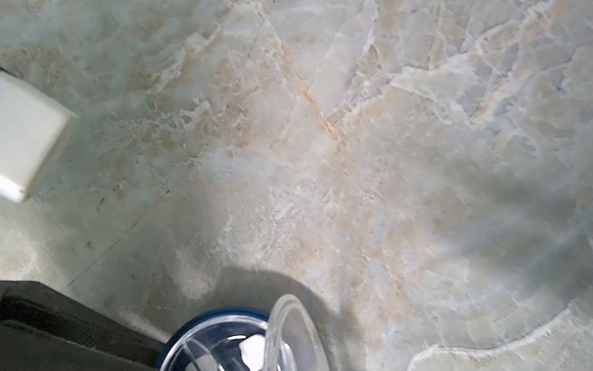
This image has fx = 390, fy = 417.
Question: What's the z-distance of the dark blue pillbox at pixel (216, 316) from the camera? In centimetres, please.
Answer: 15.9cm or so.

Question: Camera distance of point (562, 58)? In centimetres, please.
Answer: Point (562, 58) sits about 14.5cm away.

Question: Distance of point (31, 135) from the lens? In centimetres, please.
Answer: About 11.1cm.

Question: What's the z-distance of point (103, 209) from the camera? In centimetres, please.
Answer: That's 18.9cm.

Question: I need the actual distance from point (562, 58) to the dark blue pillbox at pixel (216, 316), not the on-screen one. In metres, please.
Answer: That's roughly 0.156m.

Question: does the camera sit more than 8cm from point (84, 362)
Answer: Yes

